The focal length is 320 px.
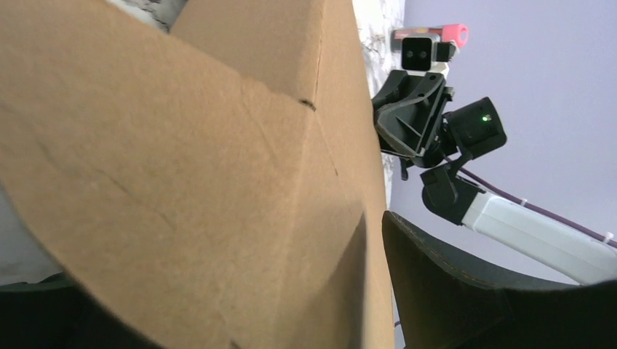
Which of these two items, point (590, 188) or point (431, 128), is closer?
point (431, 128)

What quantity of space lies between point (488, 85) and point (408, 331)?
71.9cm

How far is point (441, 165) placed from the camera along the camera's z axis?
411mm

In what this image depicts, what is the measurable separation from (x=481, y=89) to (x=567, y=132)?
0.19 m

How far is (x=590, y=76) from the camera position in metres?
0.61

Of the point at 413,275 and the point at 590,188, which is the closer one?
the point at 413,275

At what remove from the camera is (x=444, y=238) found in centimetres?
74.6

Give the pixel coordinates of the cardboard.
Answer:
(204,160)

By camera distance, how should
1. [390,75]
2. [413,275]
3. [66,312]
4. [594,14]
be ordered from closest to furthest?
[66,312]
[413,275]
[390,75]
[594,14]

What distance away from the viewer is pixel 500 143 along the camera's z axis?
0.41 m

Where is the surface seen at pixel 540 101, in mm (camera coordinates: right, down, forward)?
(476, -159, 646)

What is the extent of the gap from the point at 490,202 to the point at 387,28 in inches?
14.44

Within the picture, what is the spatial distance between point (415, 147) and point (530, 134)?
47.2 cm

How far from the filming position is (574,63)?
0.62m

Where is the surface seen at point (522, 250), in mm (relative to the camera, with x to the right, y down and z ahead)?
(266, 91, 395)

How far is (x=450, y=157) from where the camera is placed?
2.156 feet

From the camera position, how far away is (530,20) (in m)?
0.64

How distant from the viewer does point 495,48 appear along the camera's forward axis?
2.203 ft
